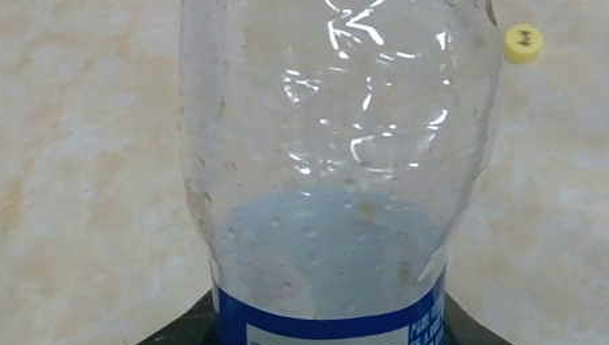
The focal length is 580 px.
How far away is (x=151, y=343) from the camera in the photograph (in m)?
0.096

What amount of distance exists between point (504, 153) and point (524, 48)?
0.293ft

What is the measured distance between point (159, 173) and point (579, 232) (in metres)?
0.302

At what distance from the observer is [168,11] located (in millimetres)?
509

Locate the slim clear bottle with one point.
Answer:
(337, 133)

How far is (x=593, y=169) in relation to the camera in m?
0.399

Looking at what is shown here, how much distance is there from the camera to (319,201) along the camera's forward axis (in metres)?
0.082

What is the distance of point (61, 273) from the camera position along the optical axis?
0.408 metres

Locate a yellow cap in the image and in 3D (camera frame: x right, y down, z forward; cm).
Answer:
[523,41], at (16.9, -10.0, 44.4)

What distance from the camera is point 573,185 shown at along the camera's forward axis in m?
0.395

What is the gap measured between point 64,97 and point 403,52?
0.450 meters

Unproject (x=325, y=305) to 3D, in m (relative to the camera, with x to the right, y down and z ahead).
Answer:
(0.003, 0.019, 0.082)

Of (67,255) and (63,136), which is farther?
(63,136)

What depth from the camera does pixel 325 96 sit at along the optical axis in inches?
3.19

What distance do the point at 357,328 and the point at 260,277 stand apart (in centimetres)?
1.6

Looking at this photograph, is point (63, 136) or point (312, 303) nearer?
point (312, 303)

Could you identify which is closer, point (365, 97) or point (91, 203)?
point (365, 97)

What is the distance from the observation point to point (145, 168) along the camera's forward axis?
43.9cm

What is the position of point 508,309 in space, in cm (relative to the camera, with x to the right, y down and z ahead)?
(13.2, 8.9, 36.1)
